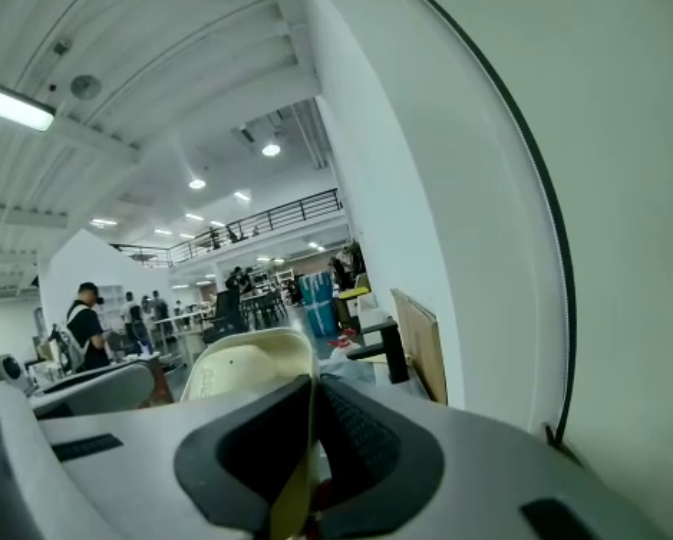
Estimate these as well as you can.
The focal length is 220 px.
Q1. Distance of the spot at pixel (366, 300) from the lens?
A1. Estimated at 253 cm.

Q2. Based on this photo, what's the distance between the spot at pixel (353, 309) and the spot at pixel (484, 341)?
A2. Just about 242 cm.

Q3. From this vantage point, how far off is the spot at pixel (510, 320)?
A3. Close to 31 cm.

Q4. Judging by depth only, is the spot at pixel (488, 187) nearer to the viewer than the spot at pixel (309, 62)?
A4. Yes

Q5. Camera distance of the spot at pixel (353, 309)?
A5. I'd estimate 271 cm.

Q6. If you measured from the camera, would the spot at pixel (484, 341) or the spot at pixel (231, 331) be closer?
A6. The spot at pixel (484, 341) is closer to the camera.

